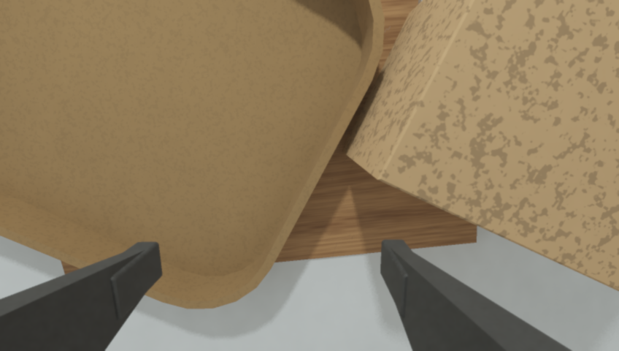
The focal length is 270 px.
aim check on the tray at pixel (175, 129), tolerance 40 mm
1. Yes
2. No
2.
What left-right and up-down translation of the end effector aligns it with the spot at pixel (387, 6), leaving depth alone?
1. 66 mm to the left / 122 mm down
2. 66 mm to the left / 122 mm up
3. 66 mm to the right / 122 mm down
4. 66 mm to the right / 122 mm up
4.
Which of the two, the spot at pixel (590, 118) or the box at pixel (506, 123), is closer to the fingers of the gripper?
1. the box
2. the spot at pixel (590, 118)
1.
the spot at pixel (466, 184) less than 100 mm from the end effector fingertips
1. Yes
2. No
1.
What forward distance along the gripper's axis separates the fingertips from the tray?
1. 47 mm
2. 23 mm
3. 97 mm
3.
